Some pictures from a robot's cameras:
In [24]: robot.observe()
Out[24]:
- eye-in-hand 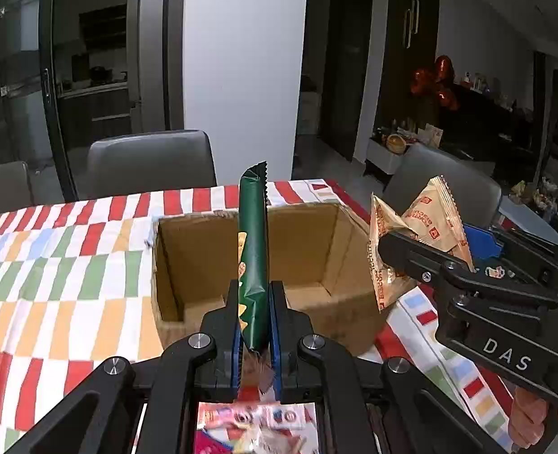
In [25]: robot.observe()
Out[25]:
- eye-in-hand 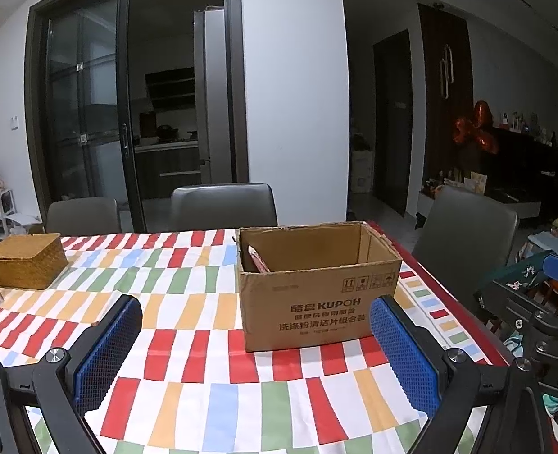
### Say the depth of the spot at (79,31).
About 1.143 m.

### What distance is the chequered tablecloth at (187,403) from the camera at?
About 0.305 m.

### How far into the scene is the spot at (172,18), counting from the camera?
About 2.558 m.

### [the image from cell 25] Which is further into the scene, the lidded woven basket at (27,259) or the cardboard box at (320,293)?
The lidded woven basket.

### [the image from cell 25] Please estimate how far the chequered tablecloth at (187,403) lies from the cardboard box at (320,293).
About 0.240 m.

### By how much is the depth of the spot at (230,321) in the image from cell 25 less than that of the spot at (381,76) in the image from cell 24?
1.693 m.

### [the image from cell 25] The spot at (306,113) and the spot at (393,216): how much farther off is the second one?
About 1.541 m.

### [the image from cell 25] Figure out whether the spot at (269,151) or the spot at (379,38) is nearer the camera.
The spot at (269,151).

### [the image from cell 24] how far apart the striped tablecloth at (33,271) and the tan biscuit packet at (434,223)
About 0.593 m.

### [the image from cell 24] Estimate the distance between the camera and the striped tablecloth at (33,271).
About 0.360 m.

